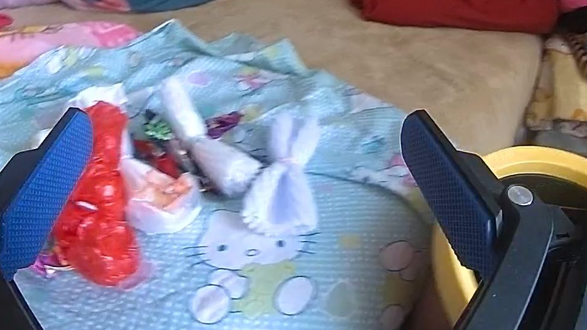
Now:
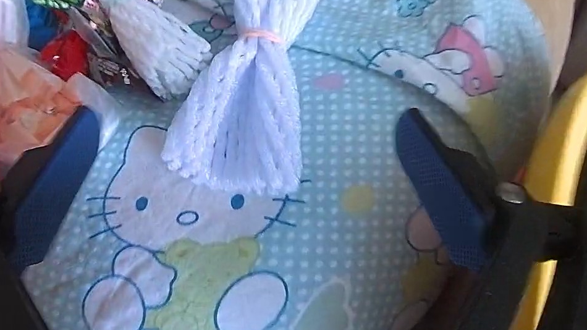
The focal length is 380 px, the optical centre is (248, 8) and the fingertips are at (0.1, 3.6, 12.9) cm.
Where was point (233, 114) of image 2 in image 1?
[277, 195]
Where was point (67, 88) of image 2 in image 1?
[180, 180]
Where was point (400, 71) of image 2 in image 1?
[366, 177]
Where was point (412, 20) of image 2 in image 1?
[372, 154]
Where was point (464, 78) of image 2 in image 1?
[404, 178]
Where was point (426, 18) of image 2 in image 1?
[380, 153]
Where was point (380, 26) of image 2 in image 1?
[353, 159]
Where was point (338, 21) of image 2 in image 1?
[328, 157]
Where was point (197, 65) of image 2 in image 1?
[252, 175]
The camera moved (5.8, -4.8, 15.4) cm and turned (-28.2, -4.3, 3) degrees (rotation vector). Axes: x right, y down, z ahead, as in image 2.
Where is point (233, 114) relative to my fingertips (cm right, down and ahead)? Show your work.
Same point in image 1: (277, 195)
Lens distortion: too large to triangulate
Depth ≈ 16.6 cm
Right of the camera ≈ -0.7 cm
Down from the camera ≈ 4.8 cm
From the fingertips = (right, down, depth) - fingertips = (-0.7, 4.8, 16.6) - (0.1, 3.6, 12.9) = (-0.8, 1.2, 3.7) cm
Between the fingers? no
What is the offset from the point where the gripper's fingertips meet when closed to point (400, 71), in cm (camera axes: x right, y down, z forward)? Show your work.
Same point in image 1: (366, 177)
Lens distortion: too large to triangulate
Depth ≈ 18.6 cm
Right of the camera ≈ 7.9 cm
Down from the camera ≈ 3.3 cm
From the fingertips = (right, down, depth) - fingertips = (7.9, 3.3, 18.6) - (0.1, 3.6, 12.9) = (7.8, -0.3, 5.7) cm
Between the fingers? no
